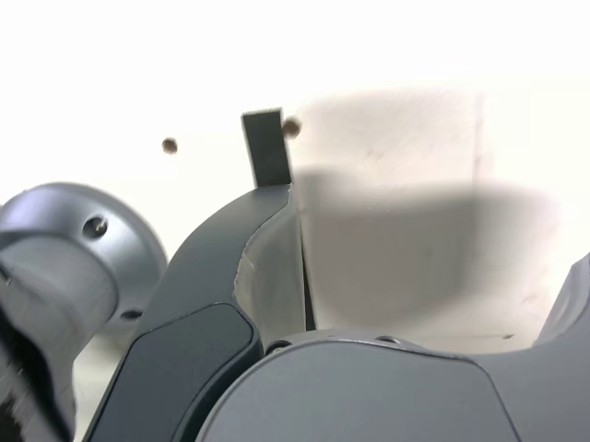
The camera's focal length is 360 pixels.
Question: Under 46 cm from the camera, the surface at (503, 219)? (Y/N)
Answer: Y

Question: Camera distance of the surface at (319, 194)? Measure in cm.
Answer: about 19.1 cm

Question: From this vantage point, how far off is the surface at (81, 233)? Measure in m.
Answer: about 0.196 m

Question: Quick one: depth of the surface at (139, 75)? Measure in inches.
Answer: about 6.8 in

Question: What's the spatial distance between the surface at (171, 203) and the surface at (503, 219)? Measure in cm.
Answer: about 18.0 cm

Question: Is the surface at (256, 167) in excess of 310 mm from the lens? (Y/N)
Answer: N

